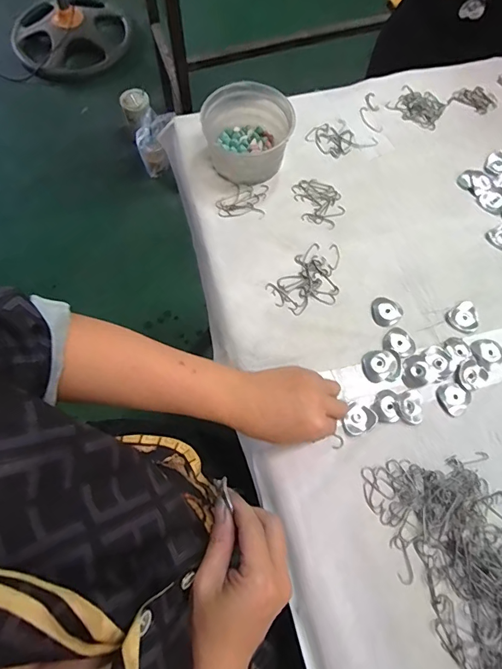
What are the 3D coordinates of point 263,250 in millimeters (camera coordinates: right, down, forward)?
(15, -105, 520)

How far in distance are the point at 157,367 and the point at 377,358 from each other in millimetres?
252

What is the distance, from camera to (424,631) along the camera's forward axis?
39.6 cm

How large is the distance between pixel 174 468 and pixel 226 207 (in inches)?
12.95

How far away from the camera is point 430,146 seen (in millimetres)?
587

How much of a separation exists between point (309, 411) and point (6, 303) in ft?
0.86

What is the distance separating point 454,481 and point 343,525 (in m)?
0.13

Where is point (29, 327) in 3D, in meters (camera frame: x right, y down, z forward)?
(-0.163, -0.005, 0.305)

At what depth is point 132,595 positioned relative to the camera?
0.25m

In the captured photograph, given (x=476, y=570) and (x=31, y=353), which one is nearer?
(x=31, y=353)

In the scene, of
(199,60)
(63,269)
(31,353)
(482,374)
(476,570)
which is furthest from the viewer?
(63,269)

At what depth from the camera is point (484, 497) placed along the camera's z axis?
0.43 meters

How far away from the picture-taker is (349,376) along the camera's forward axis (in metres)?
0.47

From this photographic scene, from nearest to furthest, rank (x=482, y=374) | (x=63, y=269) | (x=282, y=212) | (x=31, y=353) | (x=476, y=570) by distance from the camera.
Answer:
(x=31, y=353) → (x=476, y=570) → (x=482, y=374) → (x=282, y=212) → (x=63, y=269)

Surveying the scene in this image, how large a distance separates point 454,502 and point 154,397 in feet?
1.05

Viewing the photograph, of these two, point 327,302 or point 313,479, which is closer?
point 313,479

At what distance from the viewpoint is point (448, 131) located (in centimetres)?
59.9

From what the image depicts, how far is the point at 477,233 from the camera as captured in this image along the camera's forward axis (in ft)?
1.77

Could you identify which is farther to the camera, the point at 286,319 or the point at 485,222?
the point at 485,222

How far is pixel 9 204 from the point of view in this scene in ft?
4.83

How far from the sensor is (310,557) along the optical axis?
0.41 m

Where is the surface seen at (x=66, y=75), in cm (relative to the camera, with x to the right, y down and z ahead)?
(-73.2, -103.0, 164.9)

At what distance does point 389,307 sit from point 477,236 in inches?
6.45
